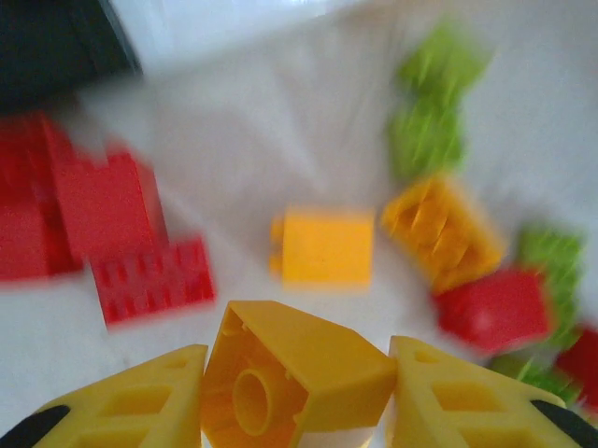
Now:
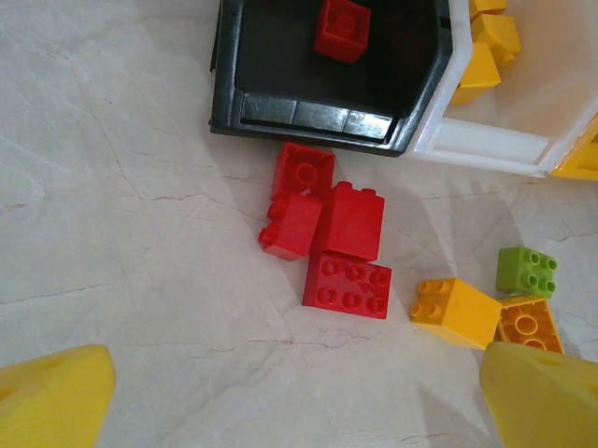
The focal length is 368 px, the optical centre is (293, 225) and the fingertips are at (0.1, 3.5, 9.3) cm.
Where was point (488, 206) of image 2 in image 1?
[344, 75]
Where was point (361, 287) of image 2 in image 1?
[163, 277]
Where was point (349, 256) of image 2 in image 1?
[120, 253]
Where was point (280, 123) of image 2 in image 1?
out of view
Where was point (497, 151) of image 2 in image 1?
out of view
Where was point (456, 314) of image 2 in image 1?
[298, 265]
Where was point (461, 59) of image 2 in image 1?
out of view
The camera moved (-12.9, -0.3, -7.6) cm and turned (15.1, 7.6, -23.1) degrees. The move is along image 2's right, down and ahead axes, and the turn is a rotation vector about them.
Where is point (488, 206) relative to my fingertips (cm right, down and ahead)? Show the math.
In image 1: (344, 75)
Lens distortion: small
Without the rotation = (344, 75) rotated by (-15.1, -7.6, 23.1) degrees = (326, 198)
Disparity in x = 326 - 488 = -162 px
Pixels from centre = 326 - 293 = 33 px
Depth = (focal length * move right - pixels from centre * move ahead) / disparity = (368 * (-12.9) - 33 * (-7.6)) / (-162) = (-4747.2 - (-250.8)) / (-162) = -4496.4 / (-162) = 27.8 cm
Right of the camera = (x - centre x) * depth / focal length = (488 - 293) * 27.8 / 368 = 14.7 cm
Down from the camera = (y - centre y) * depth / focal length = (206 - 225) * 27.8 / 368 = -1.4 cm
Offset = (right, down, depth) - fingertips = (14.7, -1.4, 27.8) - (0.1, 3.5, 9.3) = (14.6, -4.9, 18.5) cm
If I closed now, would that point be between the fingertips? no
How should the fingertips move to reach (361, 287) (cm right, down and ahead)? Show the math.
In image 1: (163, 277)
Lens distortion: small
Without the rotation = (163, 277) rotated by (-15.1, -7.6, 23.1) degrees = (64, 311)
Disparity in x = 64 - 361 = -297 px
Pixels from centre = 64 - 293 = -229 px
Depth = (focal length * move right - pixels from centre * move ahead) / disparity = (368 * (-12.9) - (-229) * (-7.6)) / (-297) = (-4747.2 - 1740.4) / (-297) = -6487.6 / (-297) = 21.8 cm
Right of the camera = (x - centre x) * depth / focal length = (361 - 293) * 21.8 / 368 = 4.0 cm
Down from the camera = (y - centre y) * depth / focal length = (287 - 225) * 21.8 / 368 = 3.7 cm
Offset = (right, down, depth) - fingertips = (4.0, 3.7, 21.8) - (0.1, 3.5, 9.3) = (3.9, 0.2, 12.5) cm
If I closed now, would that point be between the fingertips? no
